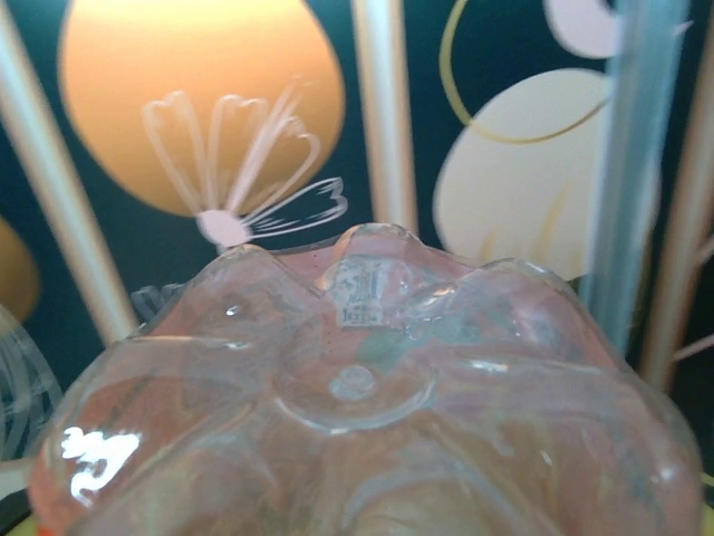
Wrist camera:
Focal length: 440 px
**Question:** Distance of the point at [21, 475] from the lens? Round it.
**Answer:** 25 in

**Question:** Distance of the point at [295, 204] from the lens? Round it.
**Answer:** 19 in

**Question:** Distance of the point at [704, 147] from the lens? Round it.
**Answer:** 16 in

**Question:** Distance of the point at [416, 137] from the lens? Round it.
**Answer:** 18 in

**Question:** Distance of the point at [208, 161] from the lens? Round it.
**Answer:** 18 in

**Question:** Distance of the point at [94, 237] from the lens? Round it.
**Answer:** 19 in

